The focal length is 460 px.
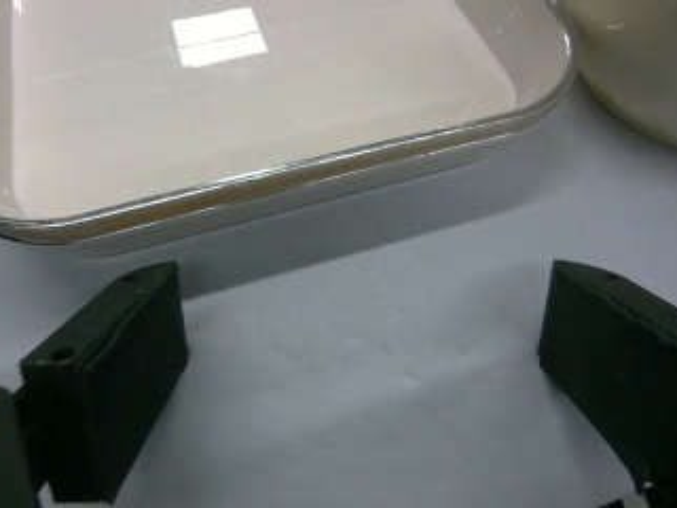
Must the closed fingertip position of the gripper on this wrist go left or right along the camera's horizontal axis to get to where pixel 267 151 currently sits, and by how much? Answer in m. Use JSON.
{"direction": "left", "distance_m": 0.026}

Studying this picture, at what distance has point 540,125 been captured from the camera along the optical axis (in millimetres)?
136

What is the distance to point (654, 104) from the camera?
4.58 inches

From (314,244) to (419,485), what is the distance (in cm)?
5.8

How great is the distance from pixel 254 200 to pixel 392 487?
0.210 feet

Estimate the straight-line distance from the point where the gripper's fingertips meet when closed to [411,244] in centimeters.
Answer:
1.5

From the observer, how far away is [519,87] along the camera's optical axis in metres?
0.13

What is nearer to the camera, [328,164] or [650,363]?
[650,363]

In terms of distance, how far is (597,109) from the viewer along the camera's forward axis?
0.461 feet

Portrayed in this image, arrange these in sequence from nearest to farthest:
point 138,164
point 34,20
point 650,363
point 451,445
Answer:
point 650,363 → point 451,445 → point 138,164 → point 34,20

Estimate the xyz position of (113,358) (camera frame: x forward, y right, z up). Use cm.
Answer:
(6.4, -3.2, -1.5)

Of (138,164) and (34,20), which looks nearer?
(138,164)

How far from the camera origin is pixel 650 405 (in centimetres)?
6.6

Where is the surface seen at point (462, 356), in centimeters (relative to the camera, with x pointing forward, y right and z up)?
(10.3, 2.8, -2.3)

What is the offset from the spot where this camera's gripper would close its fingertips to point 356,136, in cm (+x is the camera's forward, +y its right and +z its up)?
(1.1, -0.2, 3.9)

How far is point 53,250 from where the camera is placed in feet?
0.36

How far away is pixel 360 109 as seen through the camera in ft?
0.42

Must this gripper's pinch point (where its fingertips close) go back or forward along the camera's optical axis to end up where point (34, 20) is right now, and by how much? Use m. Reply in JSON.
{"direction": "forward", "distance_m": 0.028}

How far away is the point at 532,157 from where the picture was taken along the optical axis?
131mm

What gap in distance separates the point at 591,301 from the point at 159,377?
0.07 metres

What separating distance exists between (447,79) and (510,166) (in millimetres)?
32

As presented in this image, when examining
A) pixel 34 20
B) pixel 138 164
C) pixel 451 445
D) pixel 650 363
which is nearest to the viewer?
pixel 650 363

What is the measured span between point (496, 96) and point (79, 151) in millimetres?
115

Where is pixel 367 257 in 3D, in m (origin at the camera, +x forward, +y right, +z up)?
(0.114, 0.007, -0.001)

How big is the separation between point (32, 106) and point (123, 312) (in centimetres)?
9.1

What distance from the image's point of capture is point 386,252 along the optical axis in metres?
0.11

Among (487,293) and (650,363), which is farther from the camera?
(487,293)
